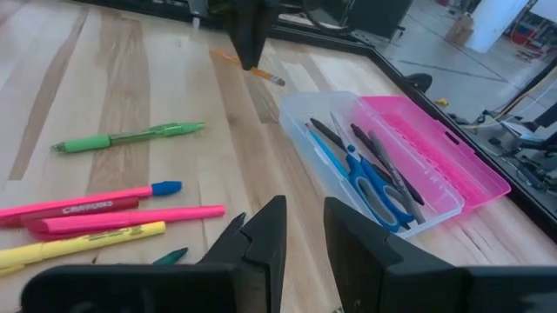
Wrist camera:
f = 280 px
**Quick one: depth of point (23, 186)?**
21.4 centimetres

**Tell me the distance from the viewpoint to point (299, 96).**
37.0 centimetres

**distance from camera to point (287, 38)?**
60.3 centimetres

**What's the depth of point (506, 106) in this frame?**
307.5 centimetres

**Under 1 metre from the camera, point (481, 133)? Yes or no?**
no

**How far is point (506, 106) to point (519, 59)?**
163.1 centimetres

